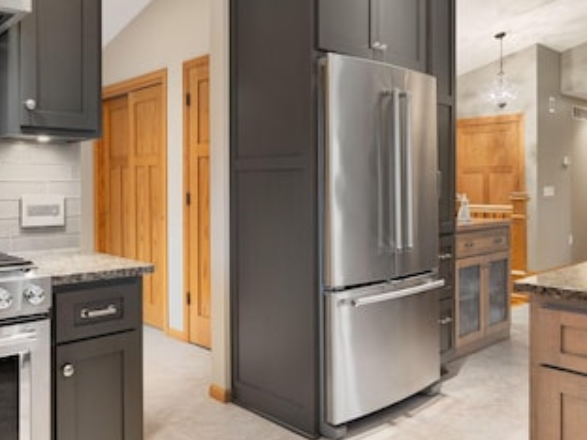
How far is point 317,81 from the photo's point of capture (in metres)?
2.67

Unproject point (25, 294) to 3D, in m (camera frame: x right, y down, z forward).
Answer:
(-0.82, 0.23, 1.67)

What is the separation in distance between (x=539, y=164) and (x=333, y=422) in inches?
220

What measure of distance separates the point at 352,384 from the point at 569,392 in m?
1.30

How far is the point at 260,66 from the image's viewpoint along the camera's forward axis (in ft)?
9.62

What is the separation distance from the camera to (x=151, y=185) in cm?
458

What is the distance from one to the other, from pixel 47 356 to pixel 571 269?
1720mm

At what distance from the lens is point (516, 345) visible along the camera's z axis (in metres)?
4.52

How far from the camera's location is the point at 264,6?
2.89 m

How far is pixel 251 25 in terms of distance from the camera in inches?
117

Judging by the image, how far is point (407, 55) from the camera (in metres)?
3.29

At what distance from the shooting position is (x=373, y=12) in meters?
3.00

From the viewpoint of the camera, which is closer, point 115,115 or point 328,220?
point 328,220

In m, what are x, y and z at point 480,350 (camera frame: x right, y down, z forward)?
(1.36, 0.96, 4.35)

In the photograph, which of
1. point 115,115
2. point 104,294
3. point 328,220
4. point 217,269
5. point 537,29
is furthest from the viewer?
point 537,29

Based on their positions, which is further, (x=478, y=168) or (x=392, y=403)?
(x=478, y=168)

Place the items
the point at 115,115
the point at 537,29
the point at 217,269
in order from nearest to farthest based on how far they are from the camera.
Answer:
the point at 217,269
the point at 115,115
the point at 537,29

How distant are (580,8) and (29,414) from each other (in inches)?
273

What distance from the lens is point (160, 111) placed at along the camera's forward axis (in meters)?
4.36

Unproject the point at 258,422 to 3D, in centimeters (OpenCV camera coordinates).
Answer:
(-19, 104, 297)

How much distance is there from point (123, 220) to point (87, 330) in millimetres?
3222

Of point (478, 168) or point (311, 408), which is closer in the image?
point (311, 408)

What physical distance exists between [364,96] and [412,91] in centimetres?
39
